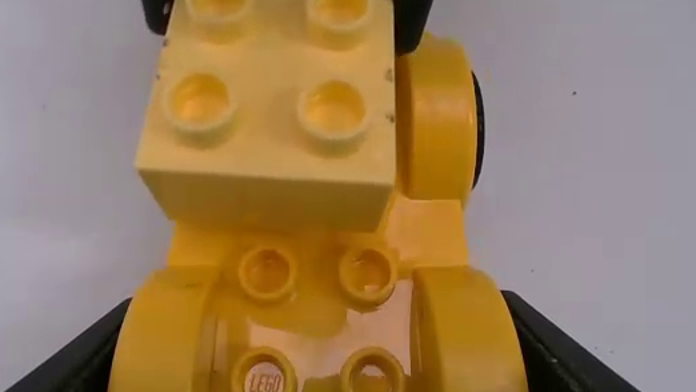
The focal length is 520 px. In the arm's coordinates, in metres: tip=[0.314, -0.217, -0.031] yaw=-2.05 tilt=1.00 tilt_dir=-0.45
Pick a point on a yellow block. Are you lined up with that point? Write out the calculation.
Yellow block: pixel (270, 134)
Going straight down, the gripper lands at: (318, 324)
Gap right in the picture ~ -0.004 m
Gap up in the picture ~ 0.016 m
Picture right, in the arm's axes = (cos(yaw), sin(yaw)) = (cos(-2.05), sin(-2.05)) = (-0.461, -0.887)
Picture up, in the arm's axes = (-sin(yaw), cos(yaw)) = (0.887, -0.461)
Move = gap right * picture right + gap up * picture up = -0.004 * (-0.461, -0.887) + 0.016 * (0.887, -0.461) = (0.016, -0.004) m
Target = tip + move = (0.314, -0.217) + (0.016, -0.004) = (0.330, -0.221) m
Length of the move = sqrt(0.016**2 + (-0.004)**2) = 0.016 m
Lined up (within 0.02 m)? 0.016 < 0.02, so yes
